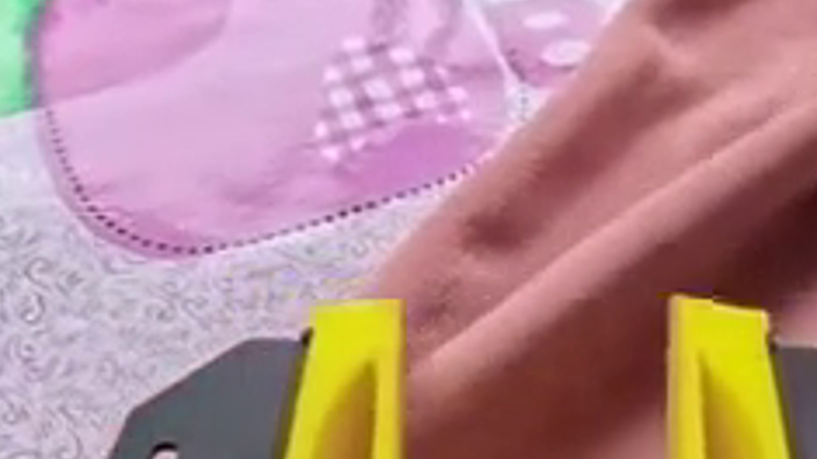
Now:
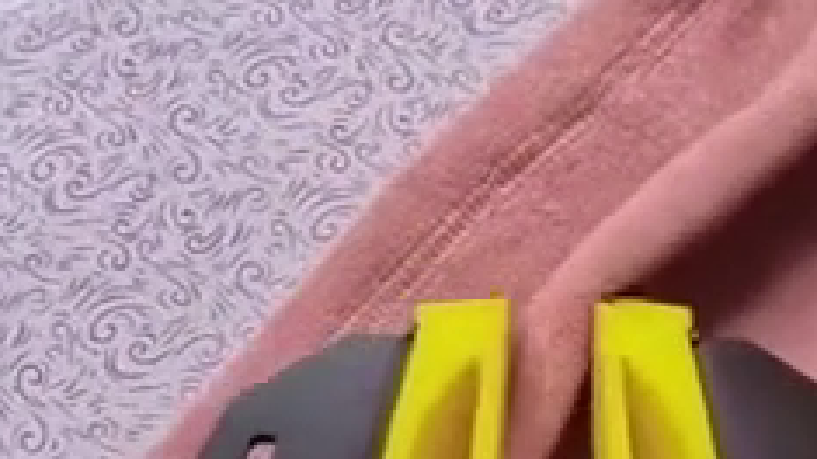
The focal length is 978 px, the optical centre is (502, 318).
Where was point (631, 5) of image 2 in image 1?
hidden
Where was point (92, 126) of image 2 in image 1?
out of view
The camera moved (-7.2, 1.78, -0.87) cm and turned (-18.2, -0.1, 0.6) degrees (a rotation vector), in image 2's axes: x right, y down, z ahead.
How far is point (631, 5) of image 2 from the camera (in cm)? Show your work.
In image 1: hidden, so can't triangulate
Estimated depth ≈ 21.5 cm
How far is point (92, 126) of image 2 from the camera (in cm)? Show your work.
In image 1: out of view, so can't triangulate
Estimated depth ≈ 19.6 cm
